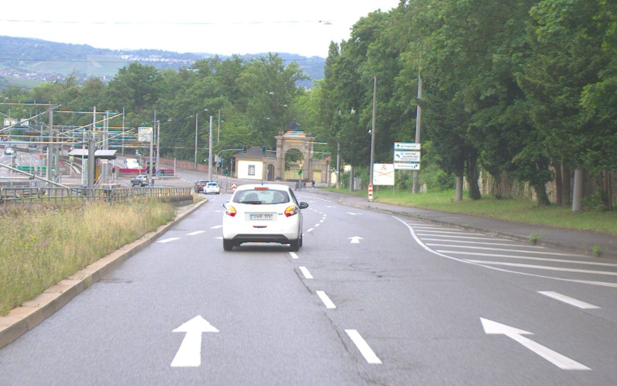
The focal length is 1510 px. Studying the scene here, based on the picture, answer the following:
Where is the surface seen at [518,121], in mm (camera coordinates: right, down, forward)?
(8979, -3029, 65033)

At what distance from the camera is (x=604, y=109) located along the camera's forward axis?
4772 centimetres

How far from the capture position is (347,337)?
14.6m

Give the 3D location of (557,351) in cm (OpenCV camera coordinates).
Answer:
(225, 142, 1369)

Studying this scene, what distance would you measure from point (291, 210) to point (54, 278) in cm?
1320

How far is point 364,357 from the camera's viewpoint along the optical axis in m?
12.9

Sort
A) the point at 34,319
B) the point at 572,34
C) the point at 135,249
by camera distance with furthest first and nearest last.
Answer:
1. the point at 572,34
2. the point at 135,249
3. the point at 34,319

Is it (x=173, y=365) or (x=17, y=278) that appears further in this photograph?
(x=17, y=278)

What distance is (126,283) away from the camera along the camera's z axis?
21652 mm

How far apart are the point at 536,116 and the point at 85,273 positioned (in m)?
40.6

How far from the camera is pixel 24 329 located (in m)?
14.2

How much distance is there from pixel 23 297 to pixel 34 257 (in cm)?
317

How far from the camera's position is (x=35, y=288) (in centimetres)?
1699

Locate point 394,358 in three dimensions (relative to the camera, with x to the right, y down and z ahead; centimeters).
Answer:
(73, 140, 1290)

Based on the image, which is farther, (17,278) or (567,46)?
(567,46)

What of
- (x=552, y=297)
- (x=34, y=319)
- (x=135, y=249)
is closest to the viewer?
(x=34, y=319)

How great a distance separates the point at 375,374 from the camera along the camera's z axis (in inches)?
467

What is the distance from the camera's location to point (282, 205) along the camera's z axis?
3204 cm

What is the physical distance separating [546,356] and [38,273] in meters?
6.60

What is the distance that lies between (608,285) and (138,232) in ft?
44.4

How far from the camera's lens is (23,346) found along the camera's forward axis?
1354cm

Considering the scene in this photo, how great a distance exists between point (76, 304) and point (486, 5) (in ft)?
149

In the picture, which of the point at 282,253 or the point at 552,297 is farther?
the point at 282,253
